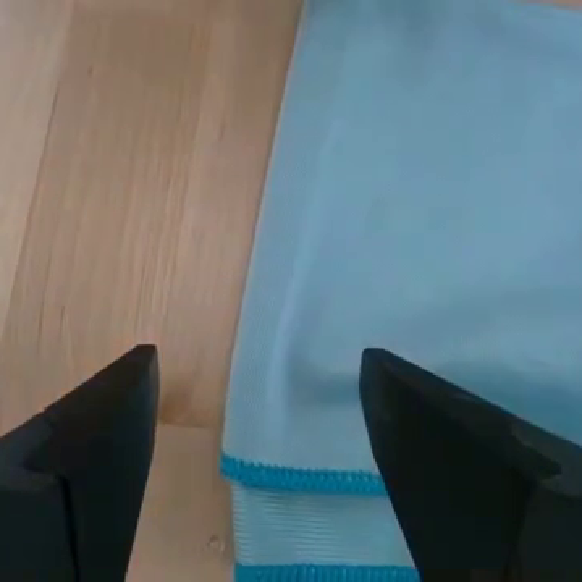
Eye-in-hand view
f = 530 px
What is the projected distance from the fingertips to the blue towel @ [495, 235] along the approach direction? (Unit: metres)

0.060 m

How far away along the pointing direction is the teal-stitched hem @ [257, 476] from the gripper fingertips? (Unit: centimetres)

2.1 cm

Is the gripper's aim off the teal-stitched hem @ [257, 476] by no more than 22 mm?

no

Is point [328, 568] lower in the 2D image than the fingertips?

yes

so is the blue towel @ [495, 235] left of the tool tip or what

no

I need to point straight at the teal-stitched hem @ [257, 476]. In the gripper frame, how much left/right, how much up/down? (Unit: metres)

right by 0.001 m, then down by 0.042 m

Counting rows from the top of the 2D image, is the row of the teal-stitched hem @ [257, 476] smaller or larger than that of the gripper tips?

larger

